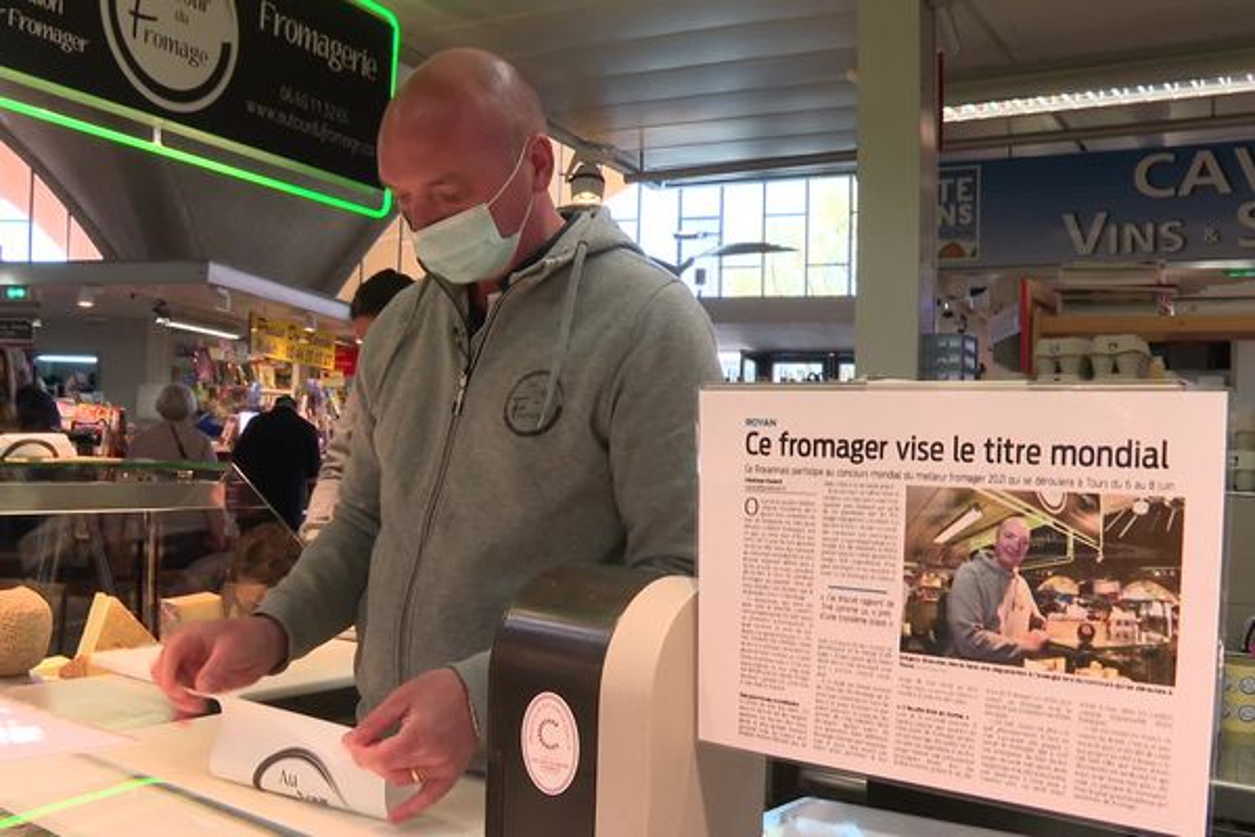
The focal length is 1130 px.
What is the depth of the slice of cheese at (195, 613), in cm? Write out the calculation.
Edge pixels: (159, 624), (222, 599)
Actual span: about 11.6 cm
Span in pixels = sqrt((222 - 159)^2 + (624 - 599)^2) = 68 px
Depth = focal length * actual span / span in pixels = 1130 * 11.6 / 68 = 192.8 cm
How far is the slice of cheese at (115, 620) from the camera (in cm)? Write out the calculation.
Edge pixels: (79, 640), (155, 640)
Actual span: about 12.6 cm
Span in pixels = 155 - 79 = 76 px
Depth = focal length * actual span / span in pixels = 1130 * 12.6 / 76 = 187.3 cm
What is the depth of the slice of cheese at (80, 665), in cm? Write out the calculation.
Edge pixels: (57, 675), (105, 668)
Actual span: about 7.4 cm
Span in pixels = sqrt((105 - 57)^2 + (675 - 668)^2) = 49 px
Depth = focal length * actual span / span in pixels = 1130 * 7.4 / 49 = 170.7 cm
